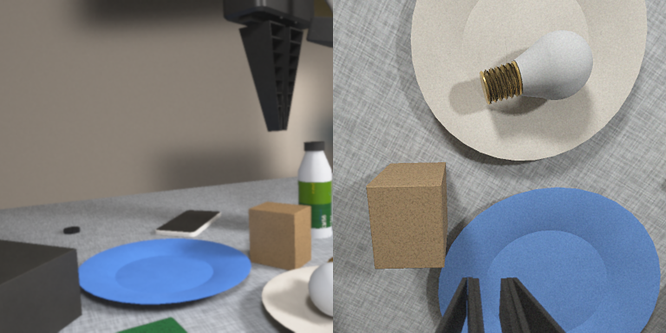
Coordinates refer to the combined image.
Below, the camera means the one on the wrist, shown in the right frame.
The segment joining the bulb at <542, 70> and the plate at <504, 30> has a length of 0.058 m.
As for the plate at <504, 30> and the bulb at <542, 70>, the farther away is the plate.
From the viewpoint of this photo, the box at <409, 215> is 0.186 m away.
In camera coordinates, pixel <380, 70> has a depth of 0.228 m.
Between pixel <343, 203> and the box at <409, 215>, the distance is 0.104 m.
